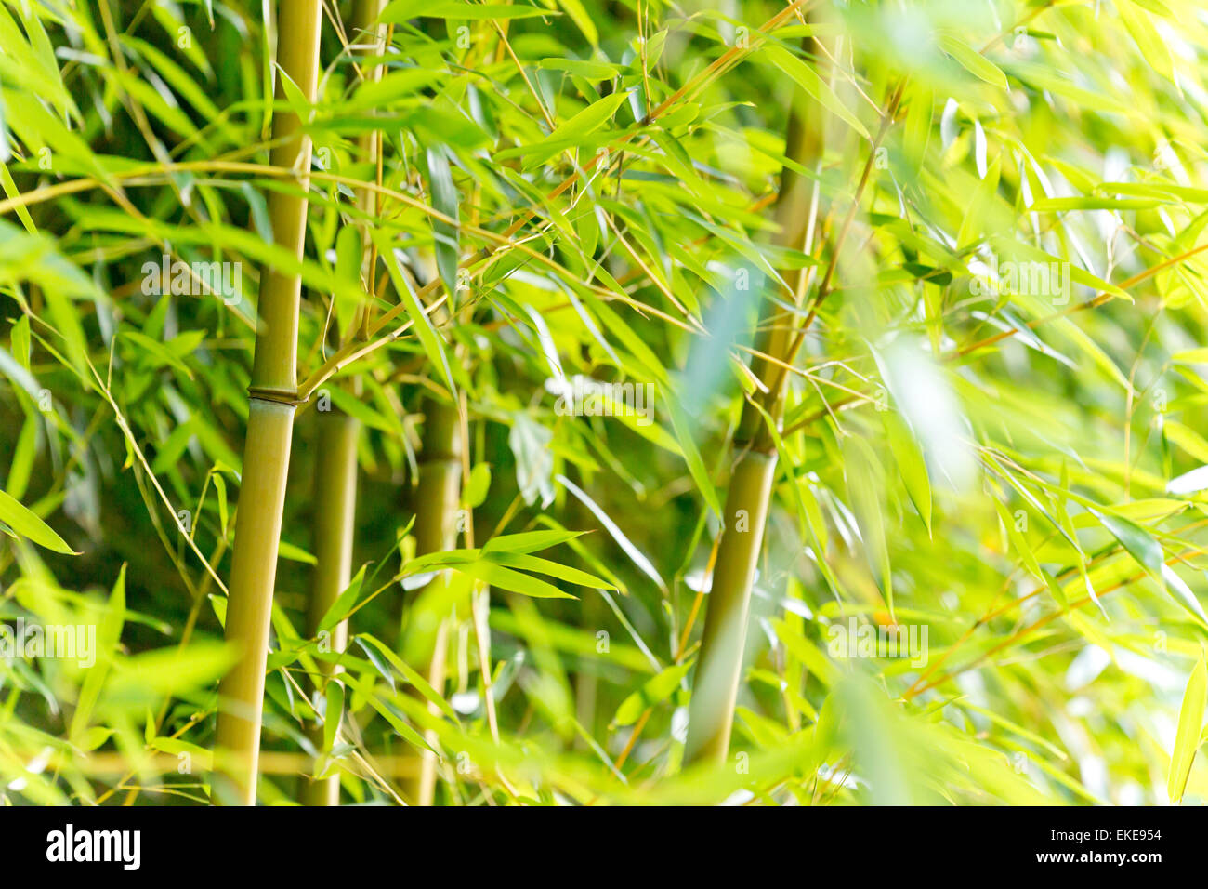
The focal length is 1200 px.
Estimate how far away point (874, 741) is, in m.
0.525
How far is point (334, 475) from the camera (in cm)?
78.0
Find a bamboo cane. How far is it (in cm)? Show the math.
Location: (752, 477)
Opposite edges: (703, 757), (800, 113)
Apparent size = sqrt((800 - 703)^2 + (757 - 113)^2) = 651 px
Real size ≈ 37.8 cm
Distance from the camera = focal length * real size / apparent size = 1200 * 37.8 / 651 = 69.7 cm
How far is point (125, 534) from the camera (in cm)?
97.4
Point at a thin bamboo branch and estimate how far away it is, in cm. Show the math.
Location: (436, 539)
Opposite edges: (429, 804), (443, 402)
Apparent size = sqrt((443 - 429)^2 + (804 - 402)^2) = 402 px
Real size ≈ 27.8 cm
Distance from the camera = focal length * real size / apparent size = 1200 * 27.8 / 402 = 83.0 cm
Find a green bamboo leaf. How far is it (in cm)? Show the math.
Location: (415, 310)
Opposite edges: (377, 230), (455, 391)
Apparent size = sqrt((455 - 377)^2 + (391 - 230)^2) = 179 px
Real size ≈ 7.9 cm
Distance from the camera = focal length * real size / apparent size = 1200 * 7.9 / 179 = 53.0 cm
